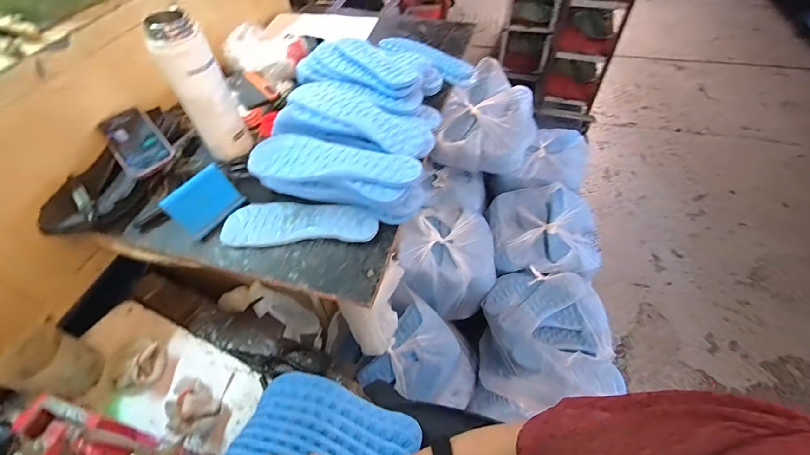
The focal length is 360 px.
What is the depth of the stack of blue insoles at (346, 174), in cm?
56.6
